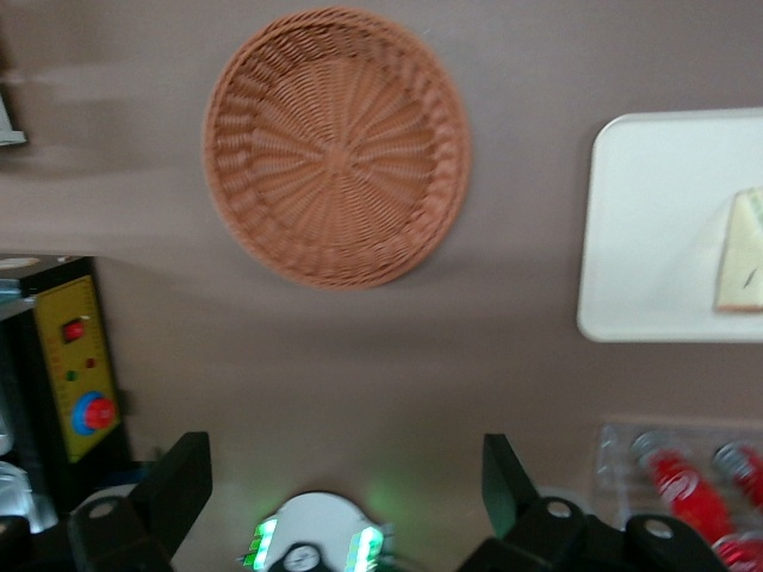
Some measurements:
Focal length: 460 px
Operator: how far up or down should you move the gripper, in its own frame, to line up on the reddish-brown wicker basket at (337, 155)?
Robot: Approximately 14.6 centimeters up.
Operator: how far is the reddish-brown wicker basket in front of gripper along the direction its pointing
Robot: 40.1 centimeters along the approach axis.
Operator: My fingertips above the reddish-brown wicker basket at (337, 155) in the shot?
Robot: No.
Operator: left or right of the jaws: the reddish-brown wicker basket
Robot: Left, as far as I can tell.
